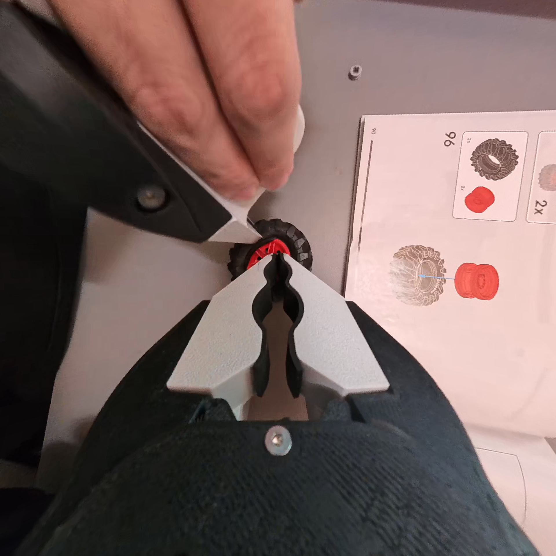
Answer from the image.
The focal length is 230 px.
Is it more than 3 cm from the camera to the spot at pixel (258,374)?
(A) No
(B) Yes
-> B
